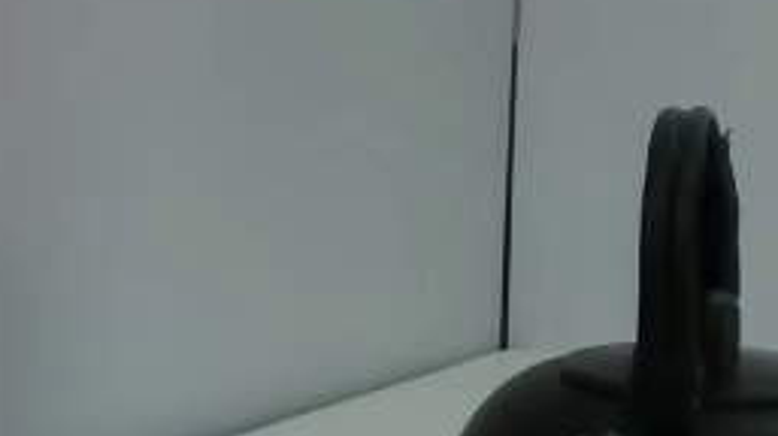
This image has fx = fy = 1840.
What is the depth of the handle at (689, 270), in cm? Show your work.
True size ≈ 8.2 cm
Opposite edges: (680, 430), (700, 110)
Size in the image = √((700 - 680)² + (430 - 110)²) = 321 px
Depth = focal length × true size / size in the image = 1840 × 8.2 / 321 = 47.0 cm
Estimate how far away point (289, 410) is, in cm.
83.1
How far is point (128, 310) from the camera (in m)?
0.727
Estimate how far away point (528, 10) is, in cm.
94.5
